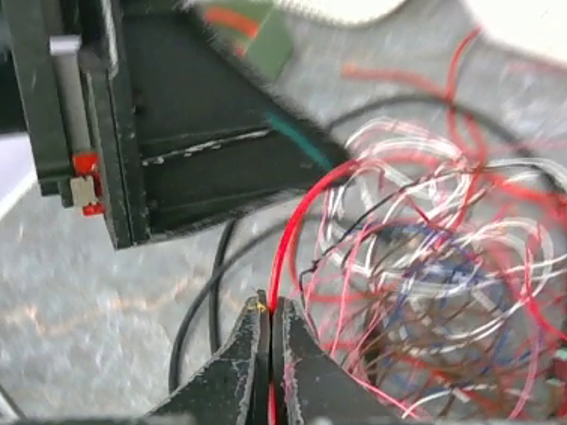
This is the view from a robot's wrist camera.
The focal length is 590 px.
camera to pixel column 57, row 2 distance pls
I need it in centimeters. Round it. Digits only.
17
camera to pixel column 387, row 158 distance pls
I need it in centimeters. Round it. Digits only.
50
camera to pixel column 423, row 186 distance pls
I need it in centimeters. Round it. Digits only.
47
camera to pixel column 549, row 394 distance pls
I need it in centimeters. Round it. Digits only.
35
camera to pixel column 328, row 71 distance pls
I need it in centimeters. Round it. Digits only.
59
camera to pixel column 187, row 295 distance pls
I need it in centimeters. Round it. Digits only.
50
